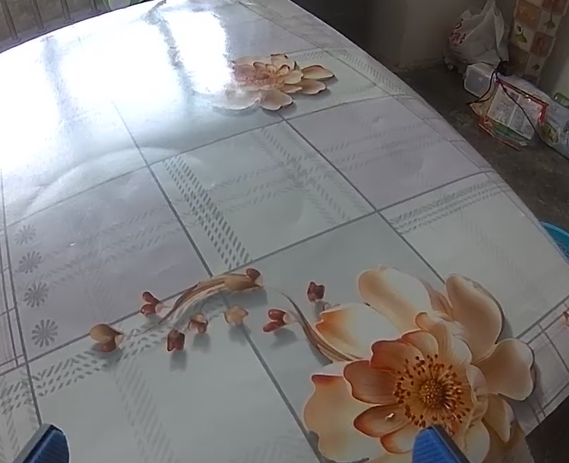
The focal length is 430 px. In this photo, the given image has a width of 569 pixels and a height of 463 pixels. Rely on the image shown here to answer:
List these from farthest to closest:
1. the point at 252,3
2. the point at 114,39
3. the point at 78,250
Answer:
the point at 252,3 > the point at 114,39 > the point at 78,250

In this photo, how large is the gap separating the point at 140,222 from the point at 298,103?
0.151 m

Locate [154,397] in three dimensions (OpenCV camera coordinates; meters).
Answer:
(-0.053, 0.067, 0.158)

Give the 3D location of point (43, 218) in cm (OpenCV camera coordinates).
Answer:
(-14.1, -1.3, 22.6)

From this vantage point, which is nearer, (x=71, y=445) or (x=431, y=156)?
(x=71, y=445)

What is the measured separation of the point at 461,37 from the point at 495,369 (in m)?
1.481

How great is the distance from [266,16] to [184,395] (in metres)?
0.421

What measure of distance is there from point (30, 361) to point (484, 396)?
0.209 meters

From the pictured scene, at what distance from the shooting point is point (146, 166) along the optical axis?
0.255m

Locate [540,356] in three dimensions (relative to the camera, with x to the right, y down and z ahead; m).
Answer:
(0.133, 0.056, 0.184)

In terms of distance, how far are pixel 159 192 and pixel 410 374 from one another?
166mm

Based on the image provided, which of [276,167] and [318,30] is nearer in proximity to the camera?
[276,167]

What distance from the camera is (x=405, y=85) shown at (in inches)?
14.23

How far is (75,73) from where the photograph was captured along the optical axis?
1.165 ft

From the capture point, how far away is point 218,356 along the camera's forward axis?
173 mm

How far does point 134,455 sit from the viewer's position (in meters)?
0.141

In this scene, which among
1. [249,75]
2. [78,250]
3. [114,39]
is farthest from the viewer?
[114,39]

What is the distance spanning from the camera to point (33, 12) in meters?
1.727

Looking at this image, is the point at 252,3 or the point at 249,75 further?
the point at 252,3

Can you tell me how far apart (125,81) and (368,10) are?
127.7cm

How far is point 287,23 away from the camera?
427 millimetres

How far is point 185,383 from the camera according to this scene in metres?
0.163

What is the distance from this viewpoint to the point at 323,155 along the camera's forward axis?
26.7 centimetres
